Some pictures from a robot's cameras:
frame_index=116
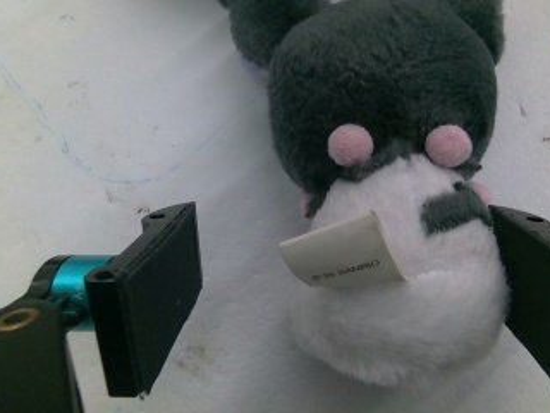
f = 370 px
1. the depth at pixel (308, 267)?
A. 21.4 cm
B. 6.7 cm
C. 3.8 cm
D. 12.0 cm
B
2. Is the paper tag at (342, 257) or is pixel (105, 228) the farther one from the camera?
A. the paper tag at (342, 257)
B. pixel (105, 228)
B
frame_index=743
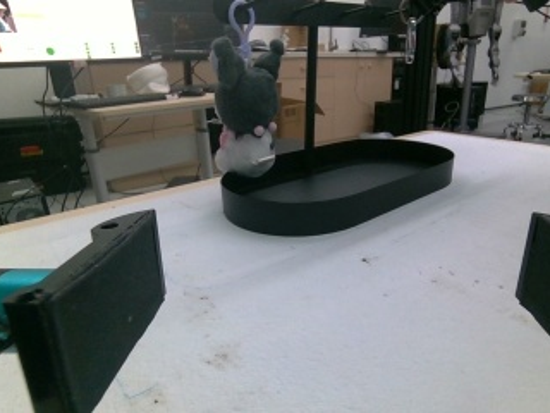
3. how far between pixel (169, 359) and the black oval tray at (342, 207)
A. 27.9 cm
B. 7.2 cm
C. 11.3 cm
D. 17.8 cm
D
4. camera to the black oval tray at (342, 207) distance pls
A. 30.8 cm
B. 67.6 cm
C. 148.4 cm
A
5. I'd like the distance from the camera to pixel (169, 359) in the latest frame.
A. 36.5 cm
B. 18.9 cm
B
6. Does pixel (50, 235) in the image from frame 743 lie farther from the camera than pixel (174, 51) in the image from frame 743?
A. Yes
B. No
B
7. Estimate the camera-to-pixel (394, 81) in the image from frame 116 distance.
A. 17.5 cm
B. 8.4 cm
B
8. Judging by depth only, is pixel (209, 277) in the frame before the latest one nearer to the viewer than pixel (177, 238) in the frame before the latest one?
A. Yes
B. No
B
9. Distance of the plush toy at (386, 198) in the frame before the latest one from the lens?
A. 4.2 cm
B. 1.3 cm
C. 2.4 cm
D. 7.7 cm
D
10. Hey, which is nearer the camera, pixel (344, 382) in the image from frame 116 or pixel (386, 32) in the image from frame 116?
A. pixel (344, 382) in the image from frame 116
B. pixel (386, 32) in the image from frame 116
B
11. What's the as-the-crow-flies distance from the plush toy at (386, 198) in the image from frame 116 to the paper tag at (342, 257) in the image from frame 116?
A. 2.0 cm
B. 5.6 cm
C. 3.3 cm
A
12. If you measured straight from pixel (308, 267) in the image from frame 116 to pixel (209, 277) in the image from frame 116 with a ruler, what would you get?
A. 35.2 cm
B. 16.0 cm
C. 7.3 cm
C
